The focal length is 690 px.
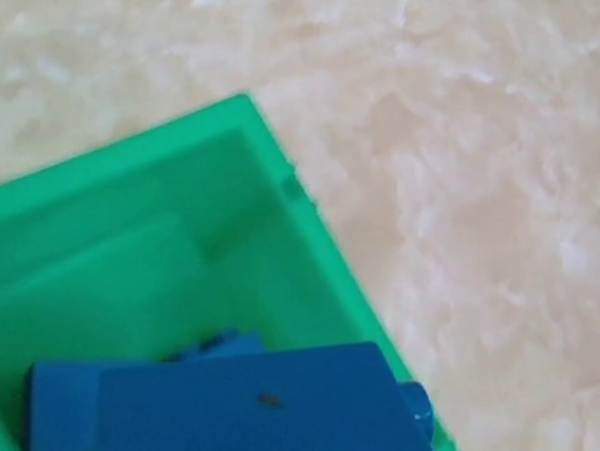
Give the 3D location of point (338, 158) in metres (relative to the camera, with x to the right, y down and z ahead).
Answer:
(0.018, -0.031, 0.325)

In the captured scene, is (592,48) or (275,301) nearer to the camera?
(275,301)

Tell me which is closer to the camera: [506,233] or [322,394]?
[322,394]

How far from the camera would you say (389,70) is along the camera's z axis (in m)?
0.35

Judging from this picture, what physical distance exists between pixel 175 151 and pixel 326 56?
0.507 ft

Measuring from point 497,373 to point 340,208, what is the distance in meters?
0.11

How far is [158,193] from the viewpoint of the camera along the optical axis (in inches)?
9.31

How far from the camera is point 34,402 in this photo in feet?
0.68

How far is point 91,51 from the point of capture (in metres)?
0.29

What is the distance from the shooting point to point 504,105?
1.250 feet

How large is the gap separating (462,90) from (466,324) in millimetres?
127

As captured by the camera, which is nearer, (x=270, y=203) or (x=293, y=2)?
(x=270, y=203)

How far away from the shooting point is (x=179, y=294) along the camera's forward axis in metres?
0.27

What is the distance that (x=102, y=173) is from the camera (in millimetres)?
193

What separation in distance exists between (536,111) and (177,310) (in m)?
0.24

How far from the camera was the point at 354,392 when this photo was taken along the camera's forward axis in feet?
0.26

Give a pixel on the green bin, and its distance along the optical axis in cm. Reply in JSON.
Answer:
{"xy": [86, 277], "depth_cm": 25.7}

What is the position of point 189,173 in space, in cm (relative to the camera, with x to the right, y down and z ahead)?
(-3.7, -1.7, 23.2)
